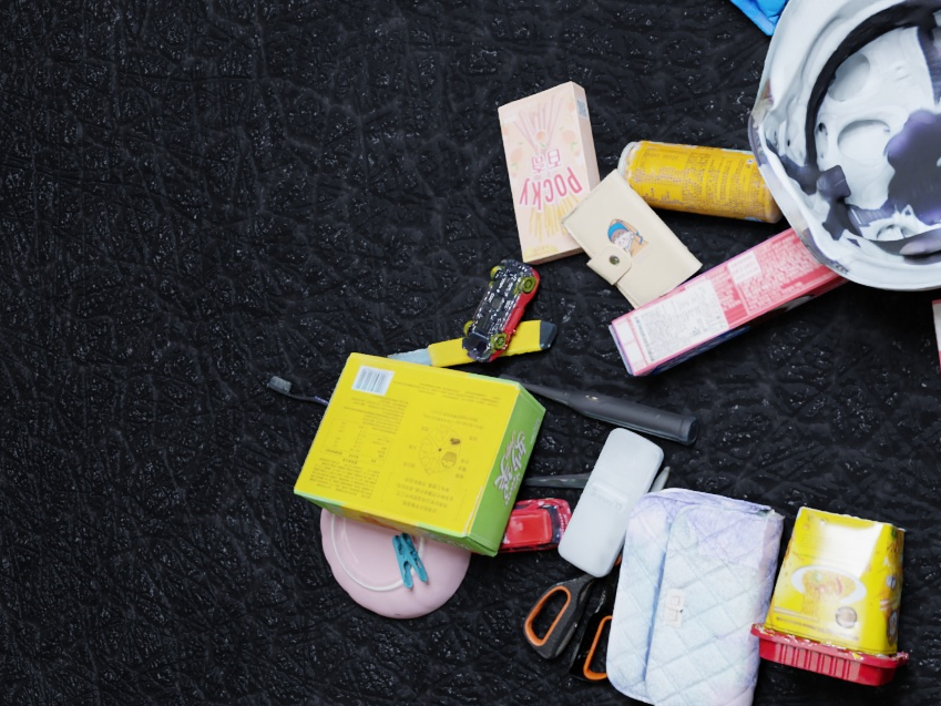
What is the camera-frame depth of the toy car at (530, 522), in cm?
99.6
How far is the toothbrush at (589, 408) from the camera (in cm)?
96.5
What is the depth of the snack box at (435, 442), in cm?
99.5
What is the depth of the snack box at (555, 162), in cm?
97.7
